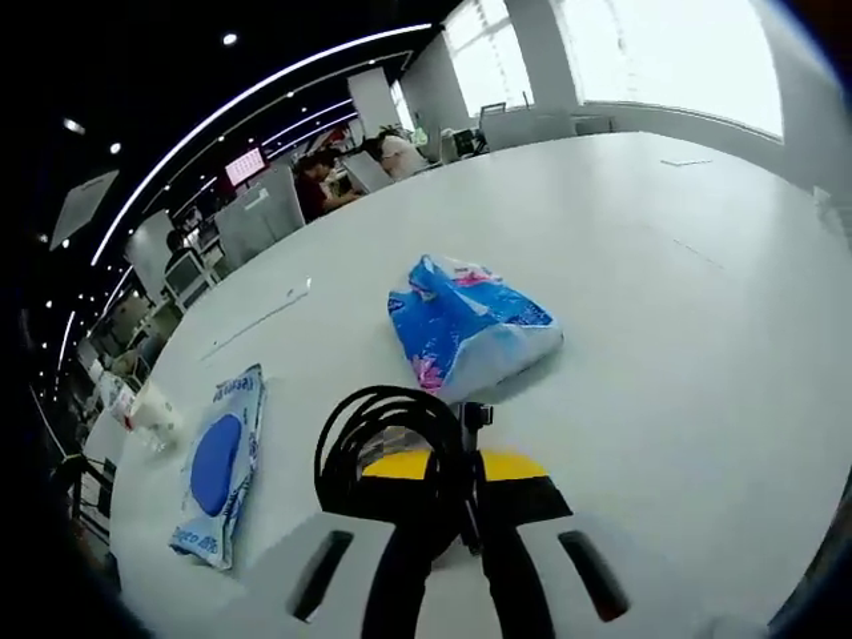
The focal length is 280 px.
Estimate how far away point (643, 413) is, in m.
0.14
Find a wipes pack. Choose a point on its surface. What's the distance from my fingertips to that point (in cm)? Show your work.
Where the fingertips would meet: at (473, 439), depth ≈ 12.8 cm
Wipes pack: at (469, 332), depth ≈ 16.7 cm
Ahead = object depth - fingertip depth = 16.7 - 12.8 = 3.9 cm
Right of the fingertips ≈ 0.0 cm
Down from the fingertips ≈ -5.1 cm
Total distance = √(ahead² + right² + down²) = √(3.9² + 0.0² + (-5.1)²) = 6.4 cm
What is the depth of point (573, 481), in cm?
12.8
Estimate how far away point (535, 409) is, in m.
0.17
